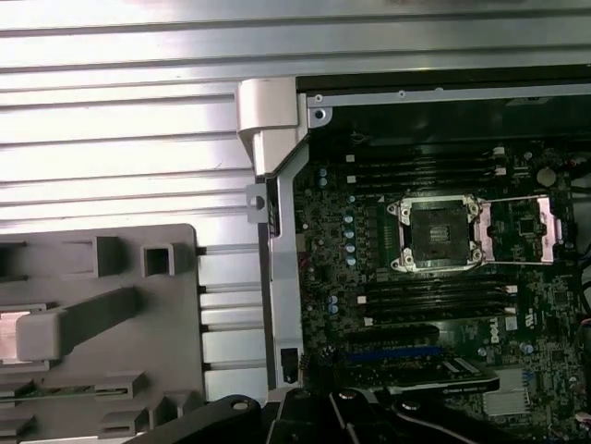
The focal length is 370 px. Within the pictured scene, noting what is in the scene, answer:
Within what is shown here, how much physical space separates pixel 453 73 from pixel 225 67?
0.817ft

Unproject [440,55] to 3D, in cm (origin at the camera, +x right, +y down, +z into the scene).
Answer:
(15.6, -18.4, 38.8)

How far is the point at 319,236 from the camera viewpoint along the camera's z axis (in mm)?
364

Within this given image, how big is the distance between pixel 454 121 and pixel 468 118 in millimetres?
11

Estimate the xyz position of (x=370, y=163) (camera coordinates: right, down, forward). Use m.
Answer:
(0.076, -0.063, 0.365)

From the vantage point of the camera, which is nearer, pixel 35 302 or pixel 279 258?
pixel 279 258

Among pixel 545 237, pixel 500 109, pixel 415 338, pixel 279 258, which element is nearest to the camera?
pixel 279 258

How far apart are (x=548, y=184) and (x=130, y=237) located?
42.8 centimetres

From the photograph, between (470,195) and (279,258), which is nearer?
(279,258)

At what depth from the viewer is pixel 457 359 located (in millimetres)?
333

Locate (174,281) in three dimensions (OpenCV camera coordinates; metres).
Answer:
(-0.122, 0.056, 0.373)

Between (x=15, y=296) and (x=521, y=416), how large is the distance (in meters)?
0.526

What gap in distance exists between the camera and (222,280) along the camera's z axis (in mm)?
380

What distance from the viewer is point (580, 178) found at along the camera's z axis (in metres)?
0.390

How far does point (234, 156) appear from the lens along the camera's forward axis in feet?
1.256

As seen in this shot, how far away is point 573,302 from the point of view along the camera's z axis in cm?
37.0

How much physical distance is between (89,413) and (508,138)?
0.509m

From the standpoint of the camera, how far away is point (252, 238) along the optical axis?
1.251ft

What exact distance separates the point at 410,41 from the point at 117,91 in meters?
0.315

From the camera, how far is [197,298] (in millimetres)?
374

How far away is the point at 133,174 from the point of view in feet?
1.246

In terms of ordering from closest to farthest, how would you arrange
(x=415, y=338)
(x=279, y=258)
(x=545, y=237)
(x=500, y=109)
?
(x=279, y=258) → (x=500, y=109) → (x=545, y=237) → (x=415, y=338)

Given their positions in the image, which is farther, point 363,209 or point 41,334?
point 363,209
